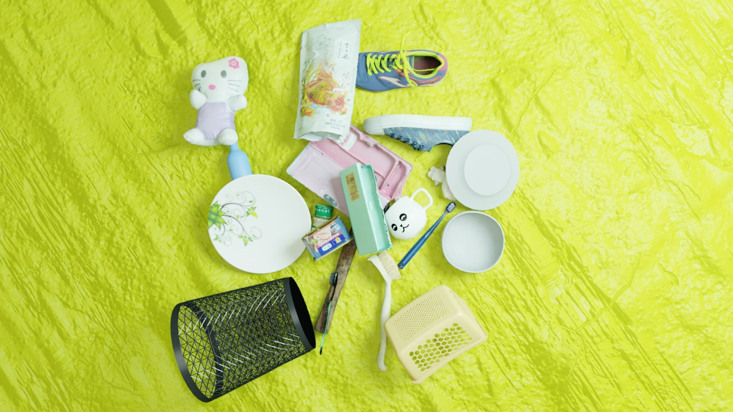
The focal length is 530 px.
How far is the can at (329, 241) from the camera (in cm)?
113.4
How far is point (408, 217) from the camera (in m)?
1.091
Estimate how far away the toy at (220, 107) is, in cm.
116.8
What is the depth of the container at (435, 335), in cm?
111.9
